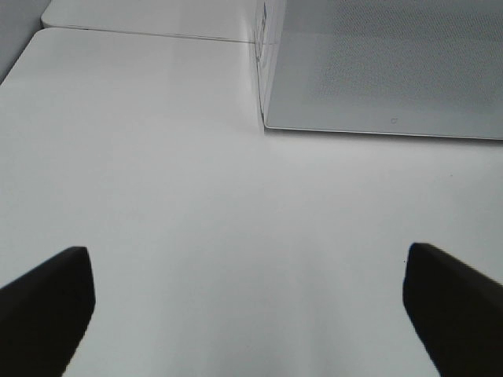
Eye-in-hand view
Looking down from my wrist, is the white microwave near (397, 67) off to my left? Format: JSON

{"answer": false}

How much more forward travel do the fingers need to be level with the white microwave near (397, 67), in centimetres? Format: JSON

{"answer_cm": 37.0}

